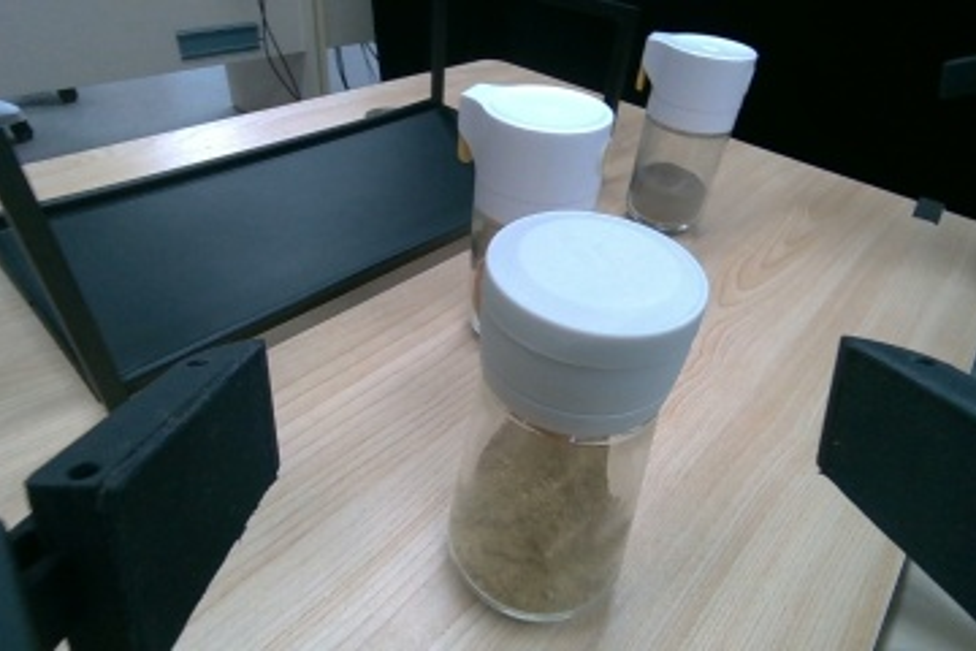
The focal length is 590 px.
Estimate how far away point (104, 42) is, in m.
1.457
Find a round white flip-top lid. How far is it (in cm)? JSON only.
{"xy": [595, 288], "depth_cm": 15.8}
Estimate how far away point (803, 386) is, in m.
0.362
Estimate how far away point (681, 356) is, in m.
0.164
